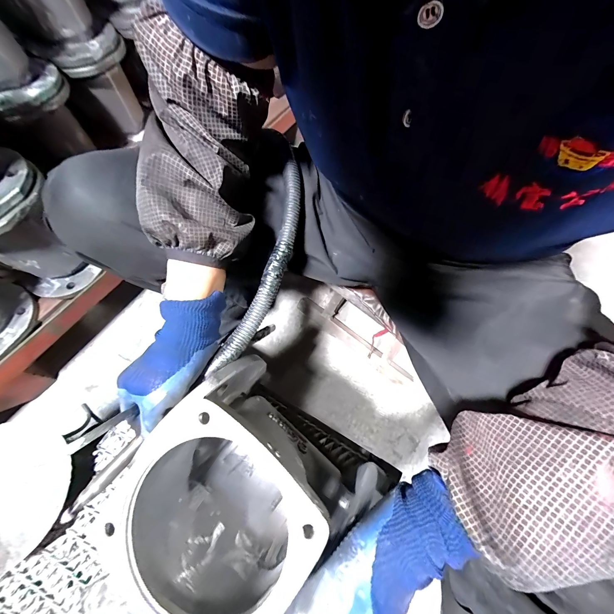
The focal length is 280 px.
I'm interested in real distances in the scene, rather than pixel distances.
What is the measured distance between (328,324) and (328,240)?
0.333 m

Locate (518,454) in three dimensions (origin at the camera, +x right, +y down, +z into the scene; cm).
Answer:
(13.8, 9.6, 18.4)

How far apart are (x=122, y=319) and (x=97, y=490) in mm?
528

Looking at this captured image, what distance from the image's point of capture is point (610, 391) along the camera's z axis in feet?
0.598

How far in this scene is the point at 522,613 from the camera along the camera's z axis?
0.274 meters

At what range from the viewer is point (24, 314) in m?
0.555

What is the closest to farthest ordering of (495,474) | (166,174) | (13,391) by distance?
(495,474)
(166,174)
(13,391)

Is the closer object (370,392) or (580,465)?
(580,465)

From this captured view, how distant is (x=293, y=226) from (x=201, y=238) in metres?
0.110

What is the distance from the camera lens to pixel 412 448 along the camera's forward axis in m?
0.583

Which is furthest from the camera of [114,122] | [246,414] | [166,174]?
[114,122]

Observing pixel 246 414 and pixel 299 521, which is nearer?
pixel 299 521

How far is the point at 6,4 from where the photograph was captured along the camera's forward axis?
0.477 m

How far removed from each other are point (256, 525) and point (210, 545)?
6.7 cm

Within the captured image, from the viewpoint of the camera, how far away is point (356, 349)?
65.8 centimetres

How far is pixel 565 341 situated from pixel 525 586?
0.644 feet

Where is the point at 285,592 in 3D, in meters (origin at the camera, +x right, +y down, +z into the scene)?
(-0.015, 0.202, 0.199)

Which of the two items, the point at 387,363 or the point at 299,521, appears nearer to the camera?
the point at 299,521

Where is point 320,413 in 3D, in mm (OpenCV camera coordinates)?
(29, 230, 611)

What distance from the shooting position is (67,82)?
0.593 m

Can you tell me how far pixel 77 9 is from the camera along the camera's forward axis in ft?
1.774

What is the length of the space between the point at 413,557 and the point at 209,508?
218 mm

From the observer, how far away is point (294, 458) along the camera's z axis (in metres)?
0.265
